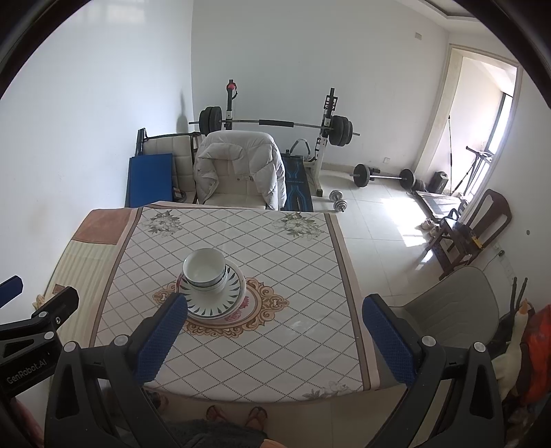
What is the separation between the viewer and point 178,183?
1.37m

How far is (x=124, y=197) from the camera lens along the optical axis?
3.616 feet

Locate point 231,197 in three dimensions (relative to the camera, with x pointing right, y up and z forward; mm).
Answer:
(-282, 245, 1378)

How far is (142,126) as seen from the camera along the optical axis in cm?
113.9

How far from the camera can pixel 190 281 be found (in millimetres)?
480

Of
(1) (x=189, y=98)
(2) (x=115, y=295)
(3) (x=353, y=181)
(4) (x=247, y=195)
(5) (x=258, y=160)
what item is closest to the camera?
(2) (x=115, y=295)

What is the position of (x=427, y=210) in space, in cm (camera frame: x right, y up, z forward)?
(200.3, 30.7, 223.7)

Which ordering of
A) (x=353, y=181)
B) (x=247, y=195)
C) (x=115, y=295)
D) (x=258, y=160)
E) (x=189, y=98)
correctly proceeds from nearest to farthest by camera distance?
(x=115, y=295) < (x=258, y=160) < (x=247, y=195) < (x=189, y=98) < (x=353, y=181)

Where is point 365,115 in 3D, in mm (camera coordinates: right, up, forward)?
(1079, 1396, 2061)

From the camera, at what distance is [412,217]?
215.8cm

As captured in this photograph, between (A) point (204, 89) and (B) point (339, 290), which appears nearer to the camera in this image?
(B) point (339, 290)

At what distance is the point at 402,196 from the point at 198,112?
275.3 cm

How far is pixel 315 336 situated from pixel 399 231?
1.90m

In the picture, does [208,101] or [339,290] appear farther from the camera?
[208,101]

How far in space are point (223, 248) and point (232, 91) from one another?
5.619 feet

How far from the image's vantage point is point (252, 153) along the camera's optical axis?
1.21m

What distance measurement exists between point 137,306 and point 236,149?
3.297ft

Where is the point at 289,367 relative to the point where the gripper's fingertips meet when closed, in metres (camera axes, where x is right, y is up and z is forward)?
(0.038, -0.304, 0.335)

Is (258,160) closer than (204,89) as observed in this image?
Yes

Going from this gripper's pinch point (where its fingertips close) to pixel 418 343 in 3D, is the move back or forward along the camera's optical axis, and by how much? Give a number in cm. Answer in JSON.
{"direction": "back", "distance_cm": 6.1}

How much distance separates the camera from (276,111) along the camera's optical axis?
2059 millimetres

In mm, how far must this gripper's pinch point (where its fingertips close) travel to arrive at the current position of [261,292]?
506

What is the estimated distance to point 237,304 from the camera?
1.771 feet

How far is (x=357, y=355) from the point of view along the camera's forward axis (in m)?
0.49

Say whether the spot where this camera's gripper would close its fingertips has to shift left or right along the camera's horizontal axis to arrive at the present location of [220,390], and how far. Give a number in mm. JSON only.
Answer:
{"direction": "left", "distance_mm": 133}

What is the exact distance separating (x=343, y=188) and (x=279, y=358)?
221.8 centimetres

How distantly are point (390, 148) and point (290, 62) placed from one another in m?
1.66
